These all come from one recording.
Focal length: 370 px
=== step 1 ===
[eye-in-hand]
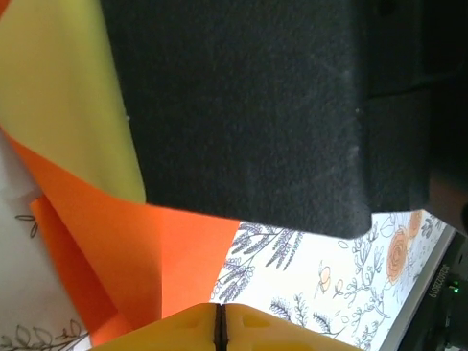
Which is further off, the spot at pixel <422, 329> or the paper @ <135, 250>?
the spot at pixel <422, 329>
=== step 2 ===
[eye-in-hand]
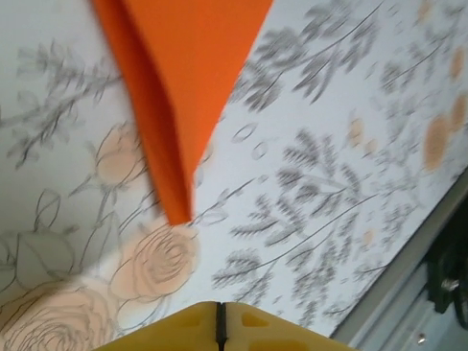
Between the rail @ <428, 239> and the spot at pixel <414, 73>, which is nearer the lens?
the spot at pixel <414, 73>
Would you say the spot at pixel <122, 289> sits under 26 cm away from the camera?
yes
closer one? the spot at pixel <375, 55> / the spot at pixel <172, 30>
the spot at pixel <172, 30>
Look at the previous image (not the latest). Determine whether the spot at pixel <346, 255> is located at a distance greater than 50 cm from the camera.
no
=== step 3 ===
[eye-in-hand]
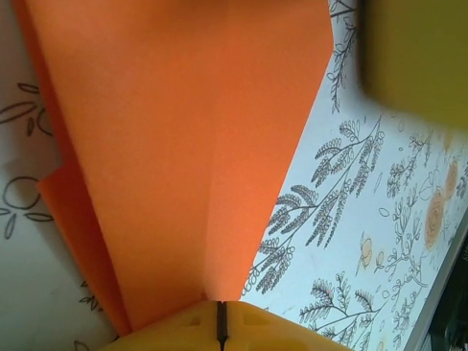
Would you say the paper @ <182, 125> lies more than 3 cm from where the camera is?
yes
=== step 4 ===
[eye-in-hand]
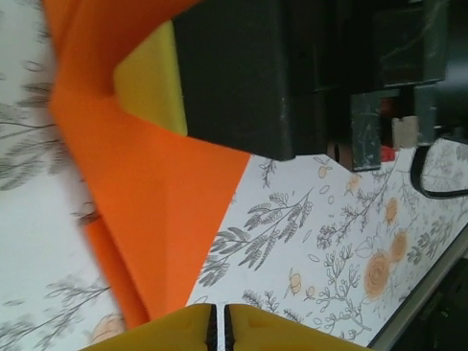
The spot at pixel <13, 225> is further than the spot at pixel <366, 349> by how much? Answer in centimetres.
6.4 cm
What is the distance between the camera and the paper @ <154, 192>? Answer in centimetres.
16.8 cm
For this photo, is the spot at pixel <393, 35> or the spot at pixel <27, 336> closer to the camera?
the spot at pixel <393, 35>
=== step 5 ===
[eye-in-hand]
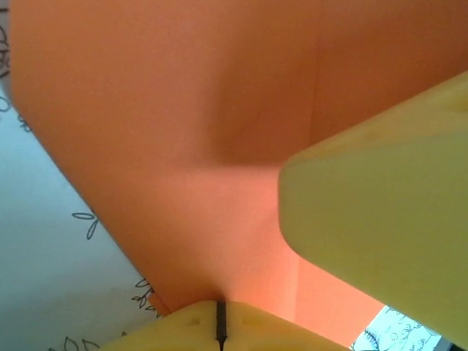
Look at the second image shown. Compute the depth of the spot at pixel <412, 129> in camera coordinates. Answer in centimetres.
23.6 cm
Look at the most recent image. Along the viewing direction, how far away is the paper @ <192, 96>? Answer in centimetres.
7.6 cm
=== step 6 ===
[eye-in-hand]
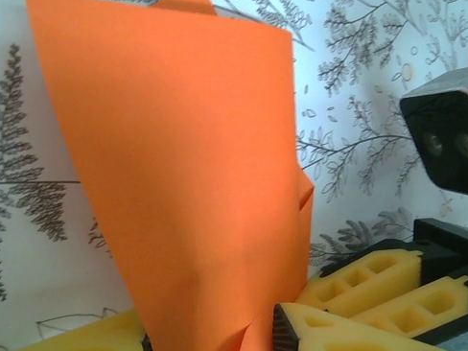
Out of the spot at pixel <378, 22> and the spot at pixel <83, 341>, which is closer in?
the spot at pixel <83, 341>
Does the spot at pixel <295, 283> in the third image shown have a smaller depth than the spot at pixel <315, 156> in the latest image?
yes
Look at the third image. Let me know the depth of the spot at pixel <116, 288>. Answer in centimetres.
7.1 cm
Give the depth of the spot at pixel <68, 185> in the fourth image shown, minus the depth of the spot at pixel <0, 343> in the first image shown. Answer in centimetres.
6.6 cm
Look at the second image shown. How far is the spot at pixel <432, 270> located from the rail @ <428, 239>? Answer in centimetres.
2.6 cm
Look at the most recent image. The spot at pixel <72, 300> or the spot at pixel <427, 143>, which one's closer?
the spot at pixel <72, 300>
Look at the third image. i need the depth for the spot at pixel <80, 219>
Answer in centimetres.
6.5 cm
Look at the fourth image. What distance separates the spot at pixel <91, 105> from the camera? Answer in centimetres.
14.4 cm
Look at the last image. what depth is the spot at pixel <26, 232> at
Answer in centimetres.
9.1 cm
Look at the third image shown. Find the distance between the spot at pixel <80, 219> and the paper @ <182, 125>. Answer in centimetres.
2.8 cm
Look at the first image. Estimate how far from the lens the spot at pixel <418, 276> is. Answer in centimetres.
32.8 cm
